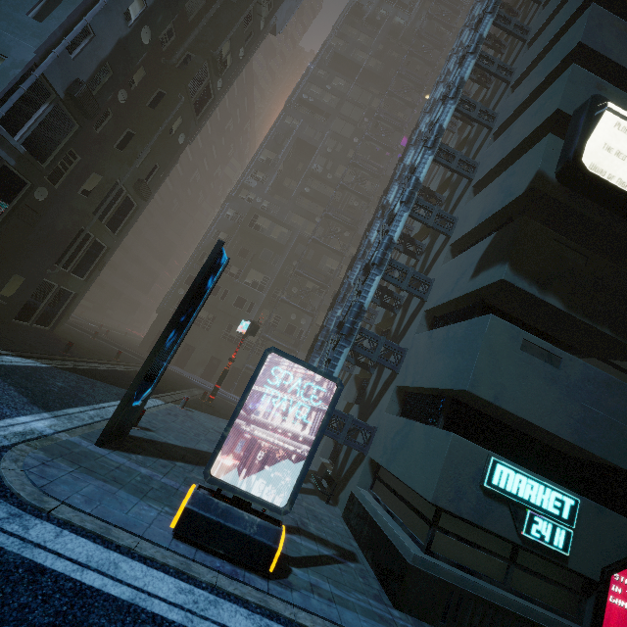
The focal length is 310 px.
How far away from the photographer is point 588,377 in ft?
25.3

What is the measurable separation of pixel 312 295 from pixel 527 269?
2826 centimetres

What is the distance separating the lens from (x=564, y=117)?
31.1 feet

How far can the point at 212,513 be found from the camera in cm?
509

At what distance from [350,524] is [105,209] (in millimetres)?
18092

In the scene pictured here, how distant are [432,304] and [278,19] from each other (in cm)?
3051

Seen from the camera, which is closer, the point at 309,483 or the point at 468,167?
the point at 309,483

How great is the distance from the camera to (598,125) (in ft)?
28.0

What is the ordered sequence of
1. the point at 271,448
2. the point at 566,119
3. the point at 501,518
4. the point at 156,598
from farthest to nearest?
the point at 271,448 > the point at 566,119 > the point at 501,518 > the point at 156,598

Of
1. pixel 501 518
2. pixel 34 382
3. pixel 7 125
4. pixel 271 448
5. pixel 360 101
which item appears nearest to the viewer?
pixel 501 518

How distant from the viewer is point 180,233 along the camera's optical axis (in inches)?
2242

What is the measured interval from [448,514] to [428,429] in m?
1.79

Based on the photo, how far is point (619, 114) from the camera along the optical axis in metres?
8.47

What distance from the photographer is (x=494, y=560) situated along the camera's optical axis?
6848 millimetres

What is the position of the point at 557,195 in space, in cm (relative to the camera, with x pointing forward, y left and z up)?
(868, -677, 327)

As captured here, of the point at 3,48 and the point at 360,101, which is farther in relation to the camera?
the point at 360,101

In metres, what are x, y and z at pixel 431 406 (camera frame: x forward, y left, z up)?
(9.16, -3.45, -2.71)

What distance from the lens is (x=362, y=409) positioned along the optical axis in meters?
13.0

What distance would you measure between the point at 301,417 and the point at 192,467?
481cm

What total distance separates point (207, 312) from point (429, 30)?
52230 millimetres

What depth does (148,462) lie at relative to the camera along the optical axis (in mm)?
7156

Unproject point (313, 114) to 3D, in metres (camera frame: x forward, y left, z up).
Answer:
(40.62, -0.06, 25.83)

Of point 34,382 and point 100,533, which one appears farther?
point 34,382
